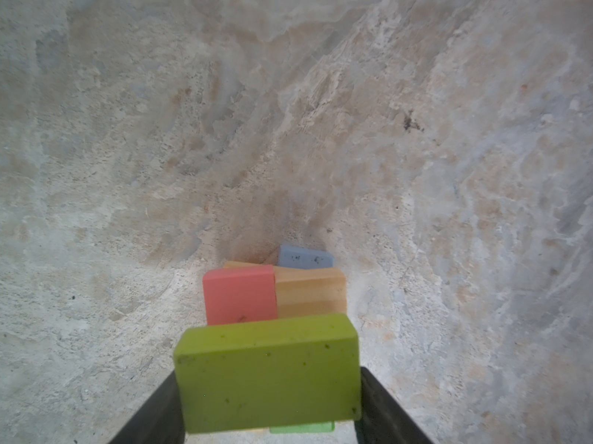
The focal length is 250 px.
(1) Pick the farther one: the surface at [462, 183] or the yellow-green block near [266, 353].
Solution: The surface at [462, 183].
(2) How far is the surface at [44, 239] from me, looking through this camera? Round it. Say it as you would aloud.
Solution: Thirteen centimetres.
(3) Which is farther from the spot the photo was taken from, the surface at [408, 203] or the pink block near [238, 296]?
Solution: The surface at [408, 203].
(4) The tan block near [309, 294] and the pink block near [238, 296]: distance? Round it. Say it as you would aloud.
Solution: Three centimetres.
